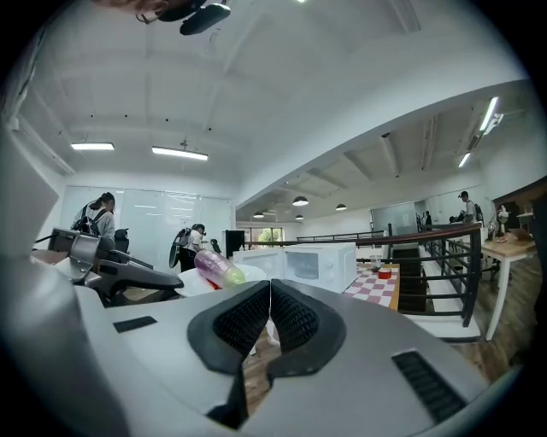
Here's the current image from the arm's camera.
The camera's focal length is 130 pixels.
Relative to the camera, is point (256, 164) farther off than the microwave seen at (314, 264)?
yes
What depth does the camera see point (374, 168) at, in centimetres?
approximately 415.9 centimetres
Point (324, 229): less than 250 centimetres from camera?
no
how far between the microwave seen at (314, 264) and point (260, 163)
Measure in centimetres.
approximately 288.3 centimetres
